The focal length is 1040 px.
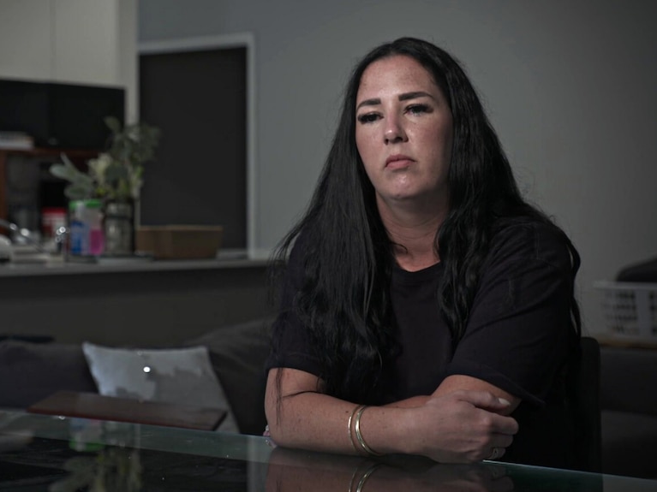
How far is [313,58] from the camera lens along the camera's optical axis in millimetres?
6798

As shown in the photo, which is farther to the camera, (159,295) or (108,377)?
(159,295)

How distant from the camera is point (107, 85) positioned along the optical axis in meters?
6.83

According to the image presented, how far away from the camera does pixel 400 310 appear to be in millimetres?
1598

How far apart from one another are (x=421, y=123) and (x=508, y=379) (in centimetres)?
41

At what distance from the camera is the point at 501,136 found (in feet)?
18.9

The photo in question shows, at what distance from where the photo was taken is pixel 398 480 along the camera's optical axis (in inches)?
34.9

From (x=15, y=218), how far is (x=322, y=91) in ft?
6.90

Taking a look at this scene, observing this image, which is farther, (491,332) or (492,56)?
(492,56)

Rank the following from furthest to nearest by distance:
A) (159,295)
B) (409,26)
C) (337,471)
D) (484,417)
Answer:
(409,26)
(159,295)
(484,417)
(337,471)

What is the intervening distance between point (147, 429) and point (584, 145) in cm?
460

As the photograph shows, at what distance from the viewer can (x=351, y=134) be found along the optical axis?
5.46 ft

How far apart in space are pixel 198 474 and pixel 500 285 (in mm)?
744

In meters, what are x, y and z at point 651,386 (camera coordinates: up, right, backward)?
(-0.49, 1.13, -3.64)

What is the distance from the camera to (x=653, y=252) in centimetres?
516

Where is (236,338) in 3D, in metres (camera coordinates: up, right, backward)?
(-0.24, -0.24, -2.75)

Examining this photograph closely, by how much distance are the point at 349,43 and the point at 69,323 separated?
3.84 m

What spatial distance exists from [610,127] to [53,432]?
4611 mm

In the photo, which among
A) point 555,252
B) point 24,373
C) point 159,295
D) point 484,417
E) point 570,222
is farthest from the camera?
point 570,222

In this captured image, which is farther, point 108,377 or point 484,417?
point 108,377

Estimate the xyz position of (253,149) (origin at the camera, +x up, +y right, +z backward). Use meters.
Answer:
(0.67, -0.51, -7.17)

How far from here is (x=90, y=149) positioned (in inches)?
267

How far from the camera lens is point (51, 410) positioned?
191 centimetres
